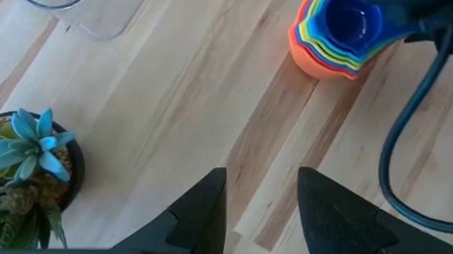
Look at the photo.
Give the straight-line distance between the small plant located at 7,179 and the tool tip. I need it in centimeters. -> 23.2 centimeters.
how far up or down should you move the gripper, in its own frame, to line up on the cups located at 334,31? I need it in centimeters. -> 3.6 centimeters up.
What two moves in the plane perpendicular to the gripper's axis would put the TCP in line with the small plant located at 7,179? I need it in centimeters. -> 18.6 centimeters left, then 6.7 centimeters down.
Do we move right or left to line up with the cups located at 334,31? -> Right.
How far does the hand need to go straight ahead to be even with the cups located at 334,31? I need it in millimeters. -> 206 millimeters.
